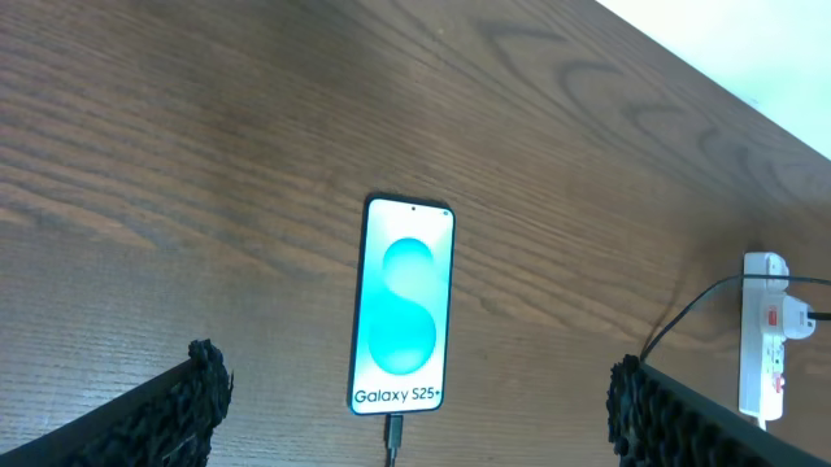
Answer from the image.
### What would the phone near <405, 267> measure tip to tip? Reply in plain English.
It's about 158 millimetres long.

